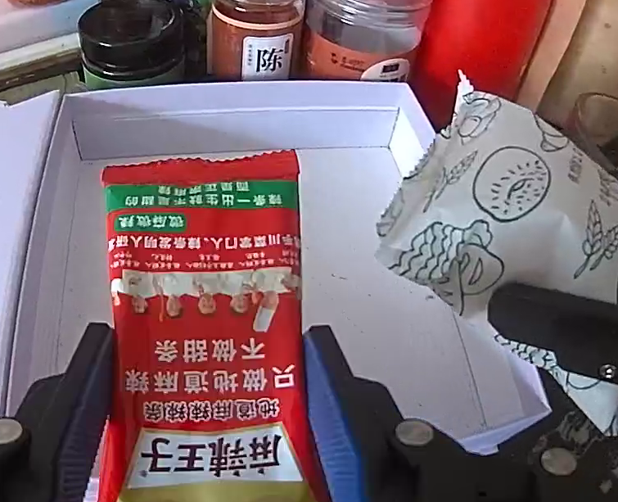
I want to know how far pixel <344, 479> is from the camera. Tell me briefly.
8.5 cm or so.
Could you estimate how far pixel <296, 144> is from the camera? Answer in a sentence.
Pixel <296, 144> sits about 34.6 cm away.
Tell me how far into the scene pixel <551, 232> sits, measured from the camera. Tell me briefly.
Roughly 12.0 cm.
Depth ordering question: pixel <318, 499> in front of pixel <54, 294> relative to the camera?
Yes.
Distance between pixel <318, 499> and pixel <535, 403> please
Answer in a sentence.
I'd say 14.1 cm.
